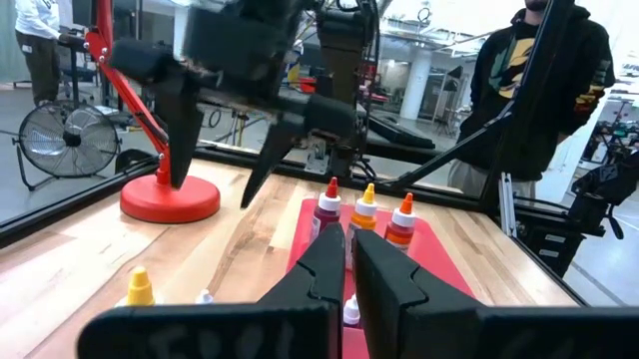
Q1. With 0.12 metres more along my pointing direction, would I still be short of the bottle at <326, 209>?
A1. yep

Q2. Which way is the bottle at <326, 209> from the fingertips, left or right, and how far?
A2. left 0.005 metres

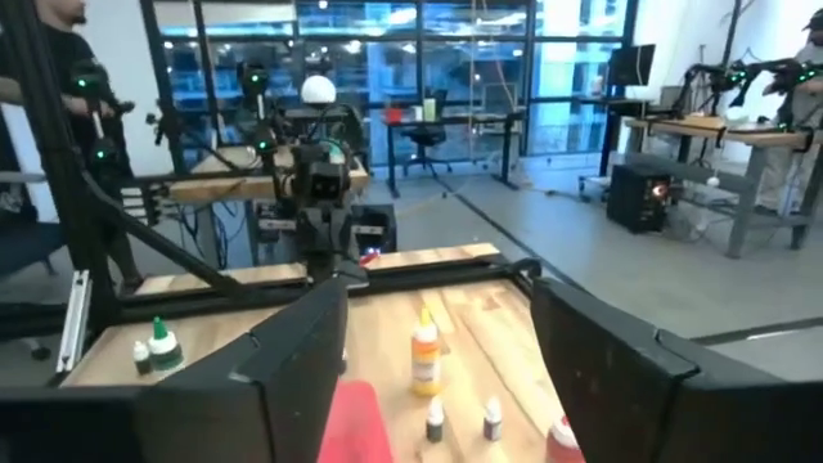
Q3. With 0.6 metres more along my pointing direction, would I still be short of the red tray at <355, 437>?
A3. nope

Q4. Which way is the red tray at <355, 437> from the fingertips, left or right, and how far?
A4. left 0.073 metres

